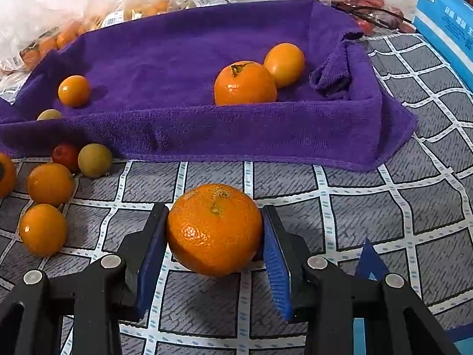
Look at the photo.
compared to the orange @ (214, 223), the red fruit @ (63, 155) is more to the left in this shot.
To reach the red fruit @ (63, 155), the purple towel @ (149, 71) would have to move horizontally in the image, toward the left.
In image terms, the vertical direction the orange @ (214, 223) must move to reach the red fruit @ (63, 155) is up.
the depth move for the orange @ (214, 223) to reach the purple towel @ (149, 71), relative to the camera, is farther
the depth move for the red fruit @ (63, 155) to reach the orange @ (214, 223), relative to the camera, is closer
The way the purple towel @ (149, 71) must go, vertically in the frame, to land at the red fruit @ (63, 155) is down.
